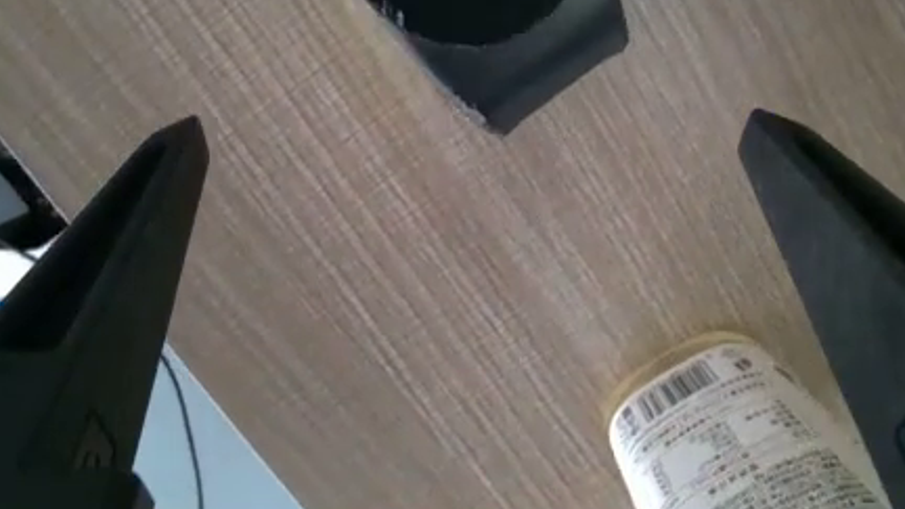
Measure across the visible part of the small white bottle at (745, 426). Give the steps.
Physical span ≈ 6.5 cm
Endpoints: (608, 430), (836, 425)
Span in pixels = √((836 − 608)² + (430 − 425)²) = 228 px
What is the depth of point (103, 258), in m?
0.091
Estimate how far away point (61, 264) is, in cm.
8.7
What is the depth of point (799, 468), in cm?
15.9
